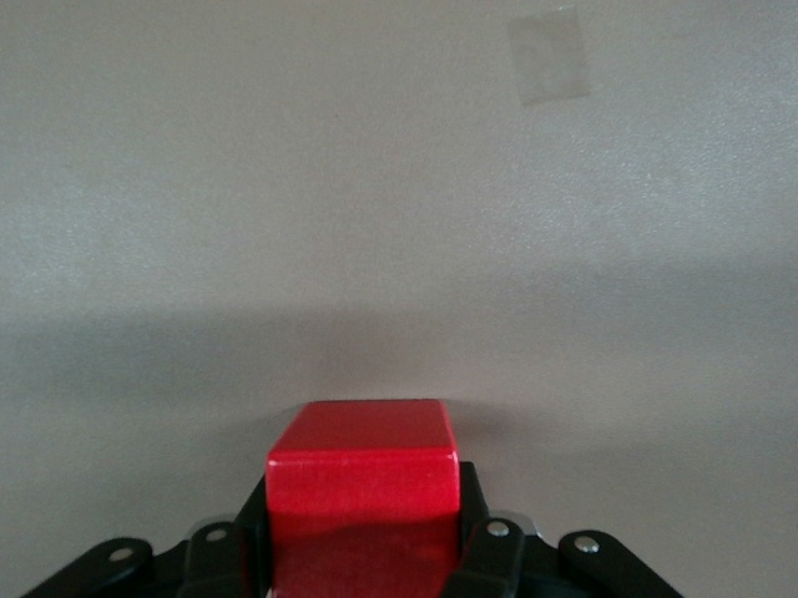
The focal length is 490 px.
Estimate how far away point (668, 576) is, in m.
0.172
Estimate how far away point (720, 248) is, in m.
0.165
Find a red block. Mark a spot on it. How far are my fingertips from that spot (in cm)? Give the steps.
Where the fingertips would meet: at (372, 486), depth ≈ 16.4 cm
Red block: at (364, 474), depth ≈ 12.3 cm
Ahead = object depth − fingertip depth = 12.3 − 16.4 = -4.1 cm
Right of the fingertips ≈ 0.1 cm
Down from the fingertips ≈ -1.9 cm
Distance = √(ahead² + right² + down²) = √((-4.1)² + 0.1² + (-1.9)²) = 4.5 cm
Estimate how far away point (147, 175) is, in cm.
16.3
